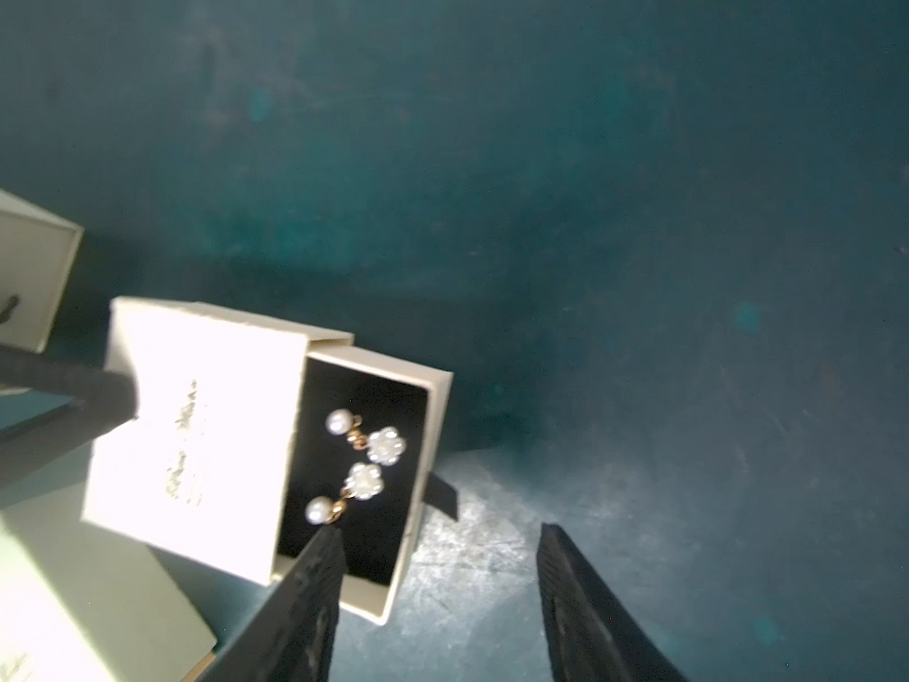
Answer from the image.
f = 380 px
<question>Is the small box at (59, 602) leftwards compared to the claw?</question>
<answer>yes</answer>
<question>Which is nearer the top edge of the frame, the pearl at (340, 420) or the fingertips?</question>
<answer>The pearl at (340, 420) is closer to the top edge than the fingertips.</answer>
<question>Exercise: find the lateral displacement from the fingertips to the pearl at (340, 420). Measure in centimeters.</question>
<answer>Close to 3.2 centimeters left.</answer>
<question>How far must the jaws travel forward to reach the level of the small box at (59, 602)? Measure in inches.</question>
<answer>It's 0.9 inches.</answer>
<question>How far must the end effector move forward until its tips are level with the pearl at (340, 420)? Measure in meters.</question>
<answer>Roughly 0.052 meters.</answer>
